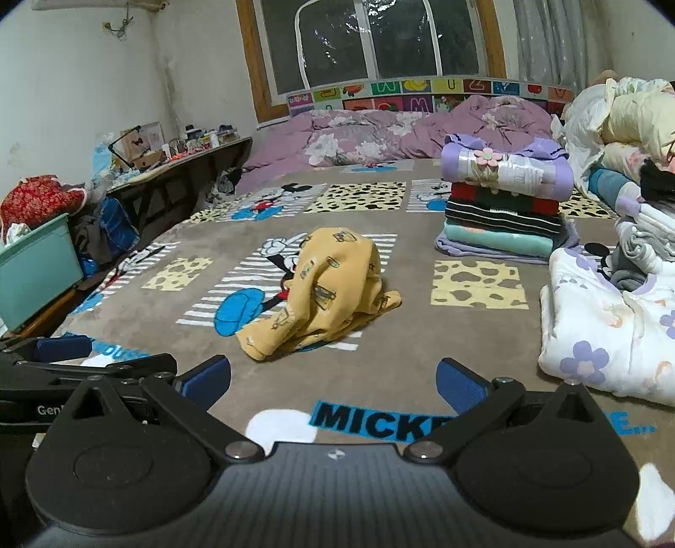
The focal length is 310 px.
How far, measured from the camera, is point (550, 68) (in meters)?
1.072

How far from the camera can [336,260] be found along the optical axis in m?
0.362

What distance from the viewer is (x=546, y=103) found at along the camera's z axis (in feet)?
3.894

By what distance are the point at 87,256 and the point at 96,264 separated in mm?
55

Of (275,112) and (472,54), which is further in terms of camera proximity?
(275,112)

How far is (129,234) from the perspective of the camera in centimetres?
123.7

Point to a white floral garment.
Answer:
(608, 332)

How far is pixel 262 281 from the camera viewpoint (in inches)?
20.86

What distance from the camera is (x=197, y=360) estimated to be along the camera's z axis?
1.230ft

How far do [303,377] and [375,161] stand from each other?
1.232m

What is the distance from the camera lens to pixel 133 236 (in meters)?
1.265

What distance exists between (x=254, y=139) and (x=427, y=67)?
116.4 cm

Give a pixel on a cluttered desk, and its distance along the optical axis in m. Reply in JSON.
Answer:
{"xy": [168, 165], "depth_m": 1.239}

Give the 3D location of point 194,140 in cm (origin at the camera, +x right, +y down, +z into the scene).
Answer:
(-95.0, -98.8, 182.9)

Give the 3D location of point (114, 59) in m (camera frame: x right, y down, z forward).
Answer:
(-1.411, -1.454, 1.237)

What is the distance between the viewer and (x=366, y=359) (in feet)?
1.130

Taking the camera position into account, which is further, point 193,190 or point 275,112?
point 193,190

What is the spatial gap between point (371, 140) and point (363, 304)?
3.986 feet

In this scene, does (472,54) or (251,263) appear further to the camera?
(472,54)
